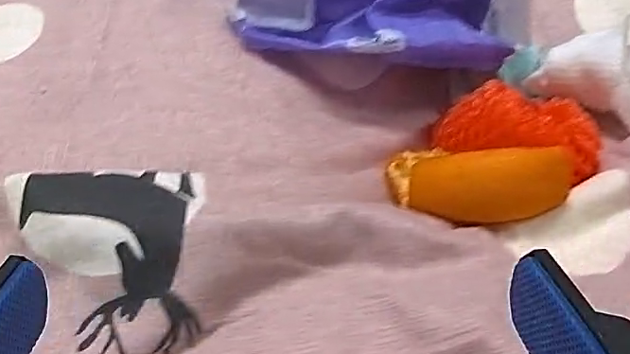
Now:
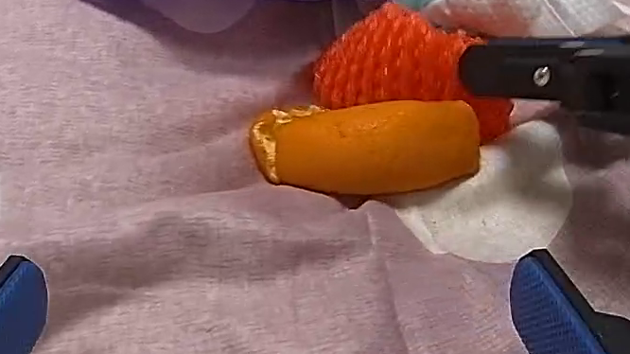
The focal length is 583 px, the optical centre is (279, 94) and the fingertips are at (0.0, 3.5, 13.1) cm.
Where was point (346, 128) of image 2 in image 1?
[465, 167]
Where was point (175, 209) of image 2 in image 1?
[348, 208]
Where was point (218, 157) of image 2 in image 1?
[363, 184]
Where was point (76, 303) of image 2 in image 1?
[272, 272]
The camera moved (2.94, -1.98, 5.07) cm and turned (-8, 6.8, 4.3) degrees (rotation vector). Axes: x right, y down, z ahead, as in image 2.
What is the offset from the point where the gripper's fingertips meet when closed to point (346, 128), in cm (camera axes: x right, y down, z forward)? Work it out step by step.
Same point in image 1: (465, 167)
Lens distortion: small
Without the rotation = (465, 167) rotated by (8, -6.8, -4.3) degrees = (392, 73)
Disparity in y = 73 − 128 = -55 px
Pixels from centre = 73 − 94 = -21 px
Depth = (focal length × move down − pixels from centre × move ahead) ÷ disparity = (583 × (-1.98) − (-21) × 5.07) ÷ (-55) = (-1154.34 − (-106.47)) ÷ (-55) = -1047.87 ÷ (-55) = 19.1 cm
Right of the camera = (x − centre x) × depth ÷ focal length = (346 − 279) × 19.1 ÷ 583 = 2.2 cm
Down from the camera = (y − centre y) × depth ÷ focal length = (128 − 94) × 19.1 ÷ 583 = 1.1 cm
Offset = (right, down, depth) − fingertips = (2.2, 1.1, 19.1) − (0.0, 3.5, 13.1) = (2.2, -2.4, 6.0) cm
Is that point where the fingertips would close? no
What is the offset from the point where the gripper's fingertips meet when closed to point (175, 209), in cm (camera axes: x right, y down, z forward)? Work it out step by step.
Same point in image 1: (348, 208)
Lens distortion: small
Without the rotation = (348, 208) rotated by (8, -6.8, -4.3) degrees = (283, 122)
Disparity in x = 283 − 175 = 108 px
Pixels from centre = 283 − 279 = 4 px
Depth = (focal length × move right − pixels from centre × move ahead) ÷ disparity = (583 × 2.94 − 4 × 5.07) ÷ 108 = (1714.02 − 20.28) ÷ 108 = 1693.74 ÷ 108 = 15.7 cm
Right of the camera ≈ -2.9 cm
Down from the camera ≈ 3.2 cm
Offset = (right, down, depth) − fingertips = (-2.9, 3.2, 15.7) − (0.0, 3.5, 13.1) = (-2.9, -0.3, 2.6) cm
Is that point where the fingertips would close? no
